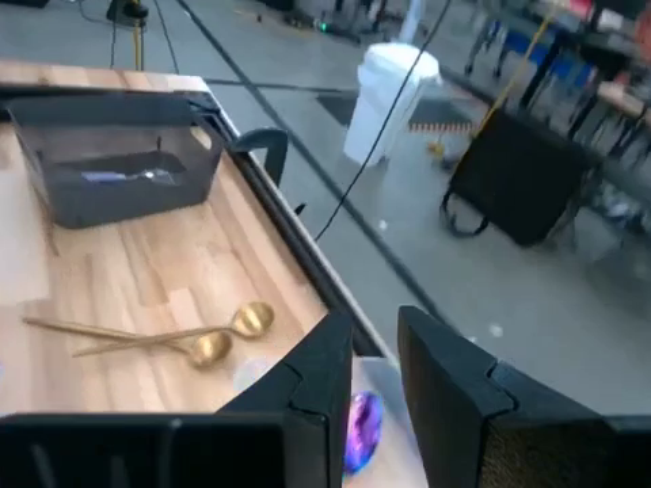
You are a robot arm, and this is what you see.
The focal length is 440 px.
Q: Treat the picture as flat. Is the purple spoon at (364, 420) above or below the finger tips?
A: below
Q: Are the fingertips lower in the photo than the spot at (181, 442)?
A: no
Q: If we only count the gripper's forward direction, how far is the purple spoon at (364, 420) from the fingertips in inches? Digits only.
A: 7.3
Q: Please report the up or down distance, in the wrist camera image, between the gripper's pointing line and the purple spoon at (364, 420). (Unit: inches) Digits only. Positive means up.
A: -7.8
